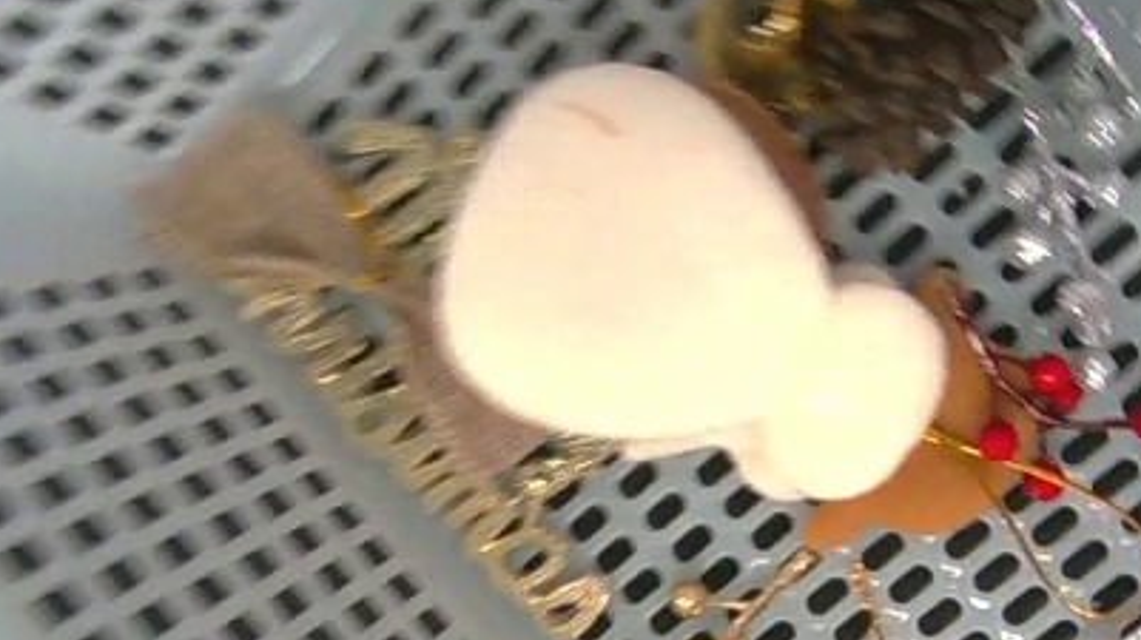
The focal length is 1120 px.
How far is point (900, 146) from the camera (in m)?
0.22
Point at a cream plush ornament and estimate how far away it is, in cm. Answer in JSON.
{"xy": [644, 300], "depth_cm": 22.4}
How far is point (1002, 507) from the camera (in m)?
0.23
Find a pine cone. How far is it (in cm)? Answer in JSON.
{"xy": [903, 61], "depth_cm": 21.1}
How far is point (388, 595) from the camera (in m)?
0.25
